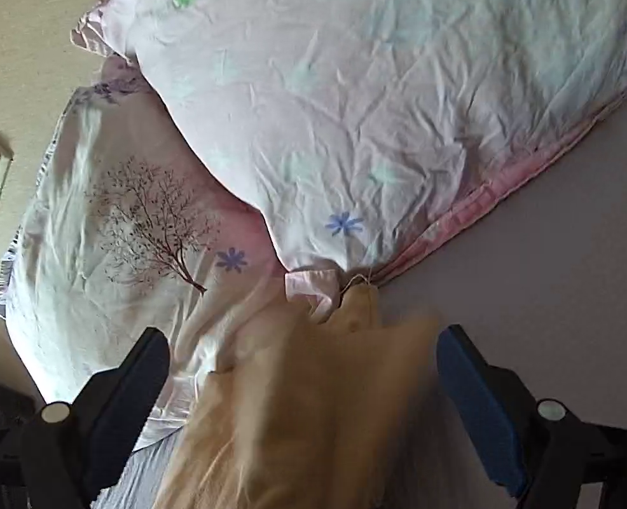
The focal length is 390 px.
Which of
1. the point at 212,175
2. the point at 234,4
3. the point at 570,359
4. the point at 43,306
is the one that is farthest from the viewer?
the point at 43,306

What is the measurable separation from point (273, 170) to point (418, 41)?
5.08 inches

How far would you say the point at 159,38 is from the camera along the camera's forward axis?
25.4cm

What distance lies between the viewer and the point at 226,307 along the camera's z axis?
1.152 feet

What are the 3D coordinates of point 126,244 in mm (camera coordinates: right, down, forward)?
(-174, -8, 336)

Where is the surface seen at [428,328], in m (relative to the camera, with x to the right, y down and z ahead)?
(0.070, 0.046, 0.229)

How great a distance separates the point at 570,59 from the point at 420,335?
0.642 ft

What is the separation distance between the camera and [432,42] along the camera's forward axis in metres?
0.186

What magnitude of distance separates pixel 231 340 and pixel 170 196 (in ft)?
0.470

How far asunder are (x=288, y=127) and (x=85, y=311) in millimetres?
298

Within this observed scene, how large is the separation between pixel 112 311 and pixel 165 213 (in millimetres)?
123

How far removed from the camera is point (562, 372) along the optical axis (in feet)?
0.474

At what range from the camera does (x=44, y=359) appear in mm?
427

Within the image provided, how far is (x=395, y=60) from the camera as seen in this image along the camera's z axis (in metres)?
0.197

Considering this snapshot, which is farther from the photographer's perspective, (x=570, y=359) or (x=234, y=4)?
(x=234, y=4)

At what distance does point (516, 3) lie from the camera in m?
0.162

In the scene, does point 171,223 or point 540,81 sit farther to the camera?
point 171,223

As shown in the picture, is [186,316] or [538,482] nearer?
[538,482]

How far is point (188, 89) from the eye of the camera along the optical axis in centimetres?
26.5

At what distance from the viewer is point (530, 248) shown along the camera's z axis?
21.3 centimetres

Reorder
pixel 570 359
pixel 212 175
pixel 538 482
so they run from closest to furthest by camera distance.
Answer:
pixel 538 482 → pixel 570 359 → pixel 212 175

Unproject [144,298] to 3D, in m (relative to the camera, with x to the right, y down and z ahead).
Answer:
(-0.165, 0.044, 0.354)

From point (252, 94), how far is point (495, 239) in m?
0.189
